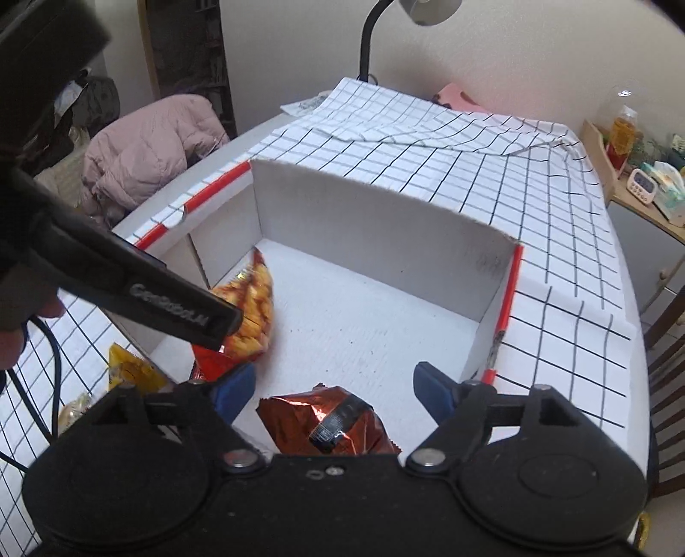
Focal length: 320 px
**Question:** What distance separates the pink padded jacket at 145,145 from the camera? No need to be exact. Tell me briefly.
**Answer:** Roughly 0.80m.

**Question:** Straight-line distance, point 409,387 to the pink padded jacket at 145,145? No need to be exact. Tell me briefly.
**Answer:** Estimated: 1.01m.

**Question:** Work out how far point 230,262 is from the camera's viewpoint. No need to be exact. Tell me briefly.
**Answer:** The camera is 0.35m from point 230,262.

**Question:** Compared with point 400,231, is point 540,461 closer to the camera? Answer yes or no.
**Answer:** Yes

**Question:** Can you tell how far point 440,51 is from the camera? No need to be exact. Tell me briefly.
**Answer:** About 0.69m.

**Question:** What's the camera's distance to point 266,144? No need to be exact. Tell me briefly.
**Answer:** I'd estimate 0.57m.

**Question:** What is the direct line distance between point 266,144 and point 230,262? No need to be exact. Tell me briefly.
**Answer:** It's about 0.34m.

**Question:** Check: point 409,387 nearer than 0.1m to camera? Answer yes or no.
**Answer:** No

